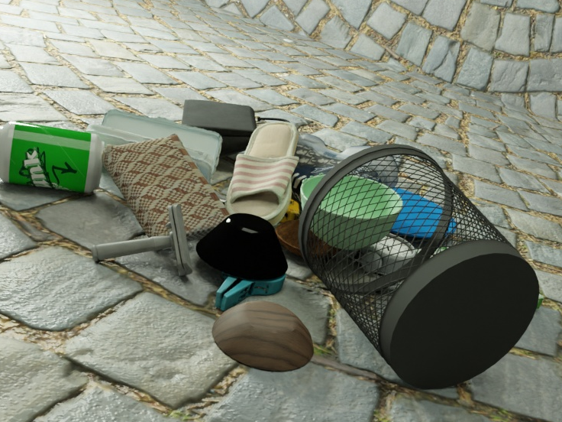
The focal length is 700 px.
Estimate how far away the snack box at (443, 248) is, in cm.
108.6
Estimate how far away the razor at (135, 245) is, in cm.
87.3
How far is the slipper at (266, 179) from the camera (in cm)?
112.4
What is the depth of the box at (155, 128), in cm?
113.6
